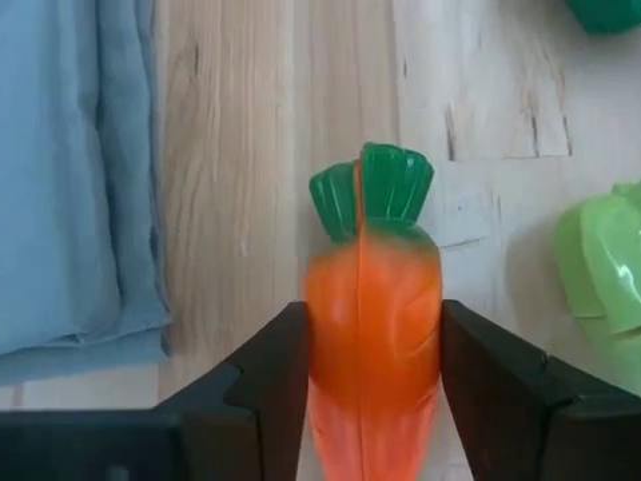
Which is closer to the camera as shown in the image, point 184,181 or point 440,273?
point 440,273

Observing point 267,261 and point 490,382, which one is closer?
point 490,382

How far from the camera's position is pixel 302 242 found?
13.7 centimetres

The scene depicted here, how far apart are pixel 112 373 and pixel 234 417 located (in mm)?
101

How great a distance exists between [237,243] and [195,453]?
103 mm

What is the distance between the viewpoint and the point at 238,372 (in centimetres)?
6.9

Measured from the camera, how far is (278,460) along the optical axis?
0.226 ft

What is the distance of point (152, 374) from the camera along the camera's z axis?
13.5 cm

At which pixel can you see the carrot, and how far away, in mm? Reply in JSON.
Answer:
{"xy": [373, 314], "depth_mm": 94}

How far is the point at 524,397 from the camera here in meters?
0.063

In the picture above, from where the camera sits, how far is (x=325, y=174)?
0.366 ft

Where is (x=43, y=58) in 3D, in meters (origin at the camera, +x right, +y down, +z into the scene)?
(-0.079, -0.052, 0.125)

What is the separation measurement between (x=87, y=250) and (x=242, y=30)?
91 millimetres

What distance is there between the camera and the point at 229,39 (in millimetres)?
150

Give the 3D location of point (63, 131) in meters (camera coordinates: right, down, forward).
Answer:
(-0.069, -0.029, 0.117)

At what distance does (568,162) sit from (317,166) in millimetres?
79

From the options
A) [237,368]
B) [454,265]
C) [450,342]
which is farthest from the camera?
[454,265]

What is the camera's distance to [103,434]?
0.035 metres
